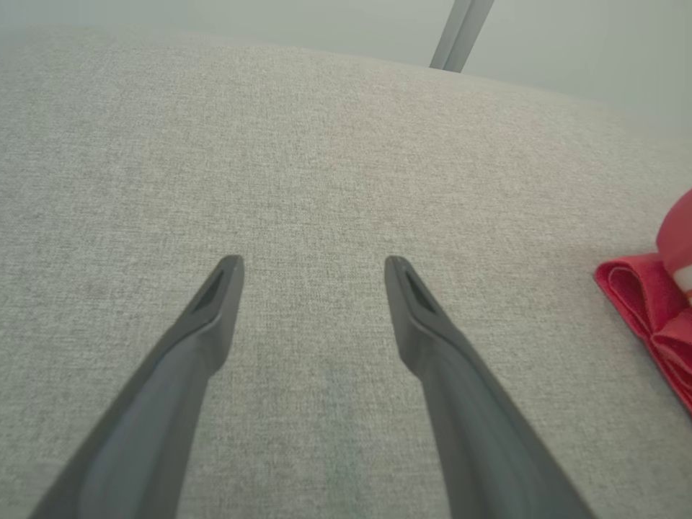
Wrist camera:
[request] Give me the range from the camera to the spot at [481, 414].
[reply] The spot at [481, 414] sits about 65 millimetres away.
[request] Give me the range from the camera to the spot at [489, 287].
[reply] The spot at [489, 287] sits about 180 millimetres away.
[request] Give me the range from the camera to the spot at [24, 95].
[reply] The spot at [24, 95] sits about 195 millimetres away.
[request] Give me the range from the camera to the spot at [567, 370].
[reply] The spot at [567, 370] sits about 165 millimetres away.
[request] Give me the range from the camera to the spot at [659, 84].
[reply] The spot at [659, 84] sits about 798 millimetres away.
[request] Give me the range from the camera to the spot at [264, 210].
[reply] The spot at [264, 210] sits about 173 millimetres away.
